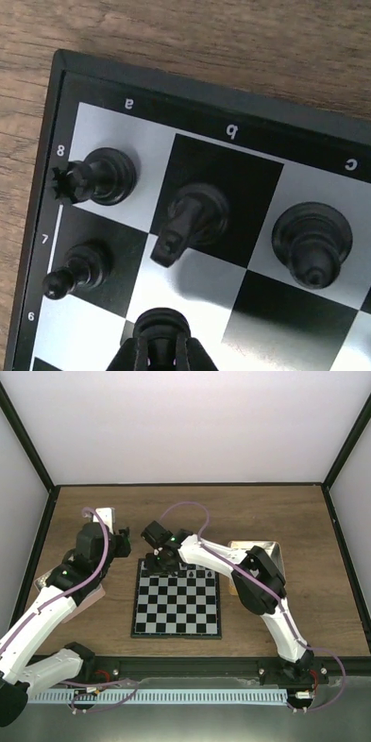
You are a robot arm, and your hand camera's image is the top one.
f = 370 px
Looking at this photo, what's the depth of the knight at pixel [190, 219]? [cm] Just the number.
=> 8.3
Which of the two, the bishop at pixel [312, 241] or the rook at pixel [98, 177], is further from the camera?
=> rook
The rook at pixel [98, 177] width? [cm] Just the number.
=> 1.5
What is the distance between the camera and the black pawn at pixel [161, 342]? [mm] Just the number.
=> 92
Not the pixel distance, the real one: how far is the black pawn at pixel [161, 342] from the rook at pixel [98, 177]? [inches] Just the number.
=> 1.8
